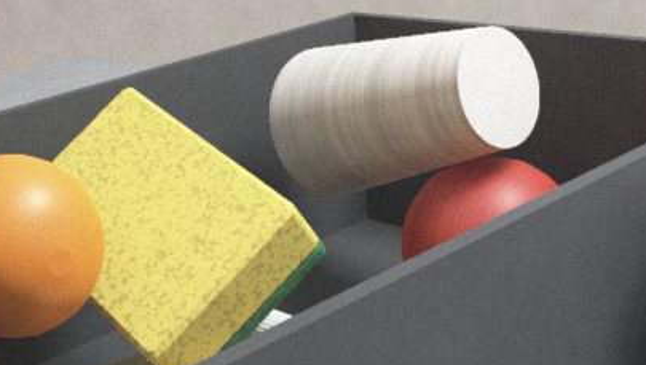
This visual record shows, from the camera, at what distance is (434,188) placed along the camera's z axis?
1.698 ft

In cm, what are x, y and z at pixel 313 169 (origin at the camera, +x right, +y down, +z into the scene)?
(-0.4, -0.6, 55.1)

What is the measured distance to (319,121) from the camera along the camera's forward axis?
0.535m

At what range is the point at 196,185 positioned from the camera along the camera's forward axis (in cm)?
44.1

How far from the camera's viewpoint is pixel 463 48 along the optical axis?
0.488 m

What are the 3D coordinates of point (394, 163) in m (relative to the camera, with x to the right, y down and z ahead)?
(0.031, -0.008, 0.525)

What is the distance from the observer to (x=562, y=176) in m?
0.587

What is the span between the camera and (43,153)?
52.3 centimetres

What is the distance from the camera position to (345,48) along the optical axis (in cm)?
54.7

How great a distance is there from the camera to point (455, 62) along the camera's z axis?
487mm
